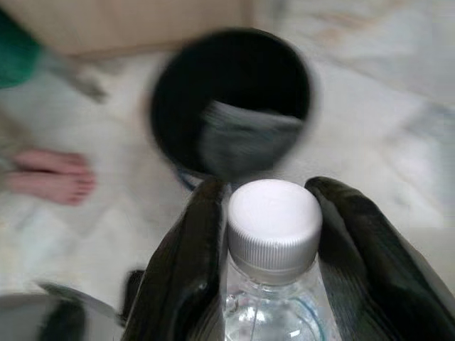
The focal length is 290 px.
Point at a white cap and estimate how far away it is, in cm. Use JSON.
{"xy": [274, 214], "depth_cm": 8.3}
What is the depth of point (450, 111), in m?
0.76
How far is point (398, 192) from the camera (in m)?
0.69
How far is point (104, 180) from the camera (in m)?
0.82
